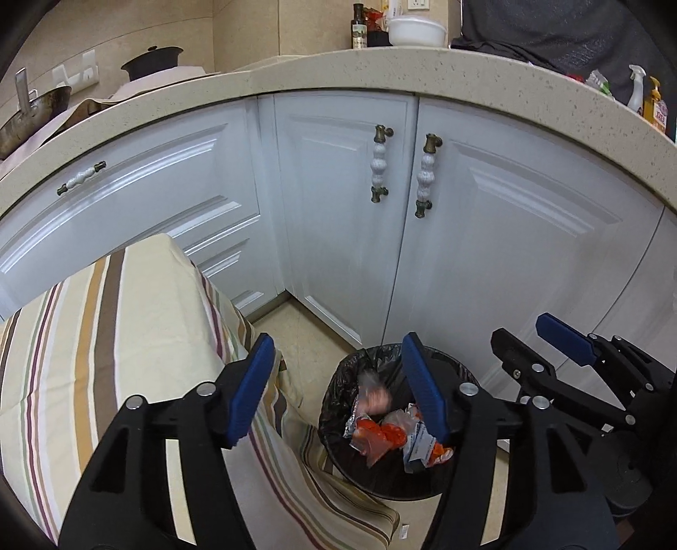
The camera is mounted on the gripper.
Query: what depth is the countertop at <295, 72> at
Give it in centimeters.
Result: Looks like 34.6 centimeters.
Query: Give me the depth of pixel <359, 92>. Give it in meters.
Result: It's roughly 0.318 meters from the lens.
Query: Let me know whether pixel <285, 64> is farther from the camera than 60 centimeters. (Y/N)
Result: N
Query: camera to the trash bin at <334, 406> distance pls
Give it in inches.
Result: The trash bin at <334, 406> sits about 14.4 inches away.
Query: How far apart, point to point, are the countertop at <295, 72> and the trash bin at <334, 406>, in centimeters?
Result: It's about 55.5 centimeters.
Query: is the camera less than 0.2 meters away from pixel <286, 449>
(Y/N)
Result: N
